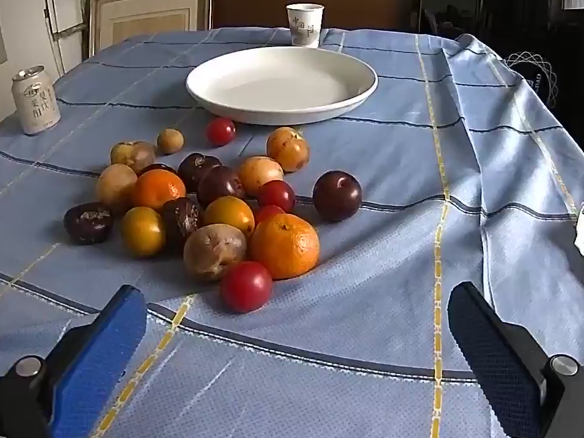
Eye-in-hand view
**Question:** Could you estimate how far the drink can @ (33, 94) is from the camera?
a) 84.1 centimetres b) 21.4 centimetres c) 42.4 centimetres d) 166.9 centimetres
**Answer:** c

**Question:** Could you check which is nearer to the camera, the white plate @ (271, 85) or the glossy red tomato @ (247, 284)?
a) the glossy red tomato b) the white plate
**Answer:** a

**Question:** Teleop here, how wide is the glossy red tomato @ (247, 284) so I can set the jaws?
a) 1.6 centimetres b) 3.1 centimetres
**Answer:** b

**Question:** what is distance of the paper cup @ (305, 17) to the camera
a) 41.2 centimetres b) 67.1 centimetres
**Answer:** b

